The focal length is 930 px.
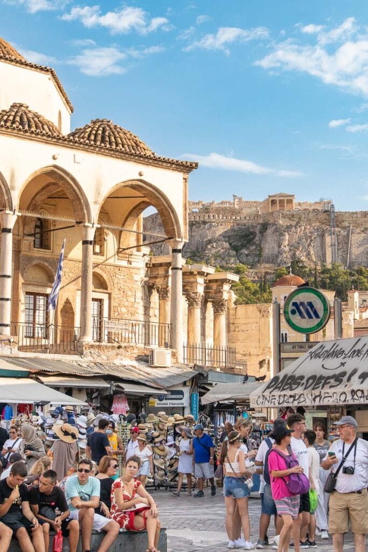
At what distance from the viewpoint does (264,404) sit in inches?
476

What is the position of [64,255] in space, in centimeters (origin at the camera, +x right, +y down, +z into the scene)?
(-342, -60, 2664)

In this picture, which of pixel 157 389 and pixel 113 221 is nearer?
pixel 157 389

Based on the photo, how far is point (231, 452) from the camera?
10.1 meters

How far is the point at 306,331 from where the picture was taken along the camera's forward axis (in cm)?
1557

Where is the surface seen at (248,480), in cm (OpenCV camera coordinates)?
(70, 225, 1017)

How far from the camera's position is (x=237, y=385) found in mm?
19828

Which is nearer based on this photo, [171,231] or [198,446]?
[198,446]

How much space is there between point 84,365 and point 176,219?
5.53m

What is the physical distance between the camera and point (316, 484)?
9883 mm

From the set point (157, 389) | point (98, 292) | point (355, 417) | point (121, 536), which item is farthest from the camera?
point (98, 292)

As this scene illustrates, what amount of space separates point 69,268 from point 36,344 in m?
2.85

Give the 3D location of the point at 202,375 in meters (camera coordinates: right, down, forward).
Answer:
(0.50, 2.67, 24.78)

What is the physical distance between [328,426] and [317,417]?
1354 millimetres

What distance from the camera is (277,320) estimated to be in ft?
51.6

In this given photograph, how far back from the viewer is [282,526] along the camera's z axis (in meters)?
8.98

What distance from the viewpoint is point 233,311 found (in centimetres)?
3644

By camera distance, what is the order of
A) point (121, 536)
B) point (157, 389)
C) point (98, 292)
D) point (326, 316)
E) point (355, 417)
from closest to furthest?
point (121, 536)
point (355, 417)
point (326, 316)
point (157, 389)
point (98, 292)

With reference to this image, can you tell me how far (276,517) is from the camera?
9.47 meters

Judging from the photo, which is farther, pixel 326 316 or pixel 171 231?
pixel 171 231

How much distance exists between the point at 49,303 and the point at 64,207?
4.65 m

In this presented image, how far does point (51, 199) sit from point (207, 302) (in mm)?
8788

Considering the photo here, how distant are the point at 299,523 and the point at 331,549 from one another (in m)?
0.98
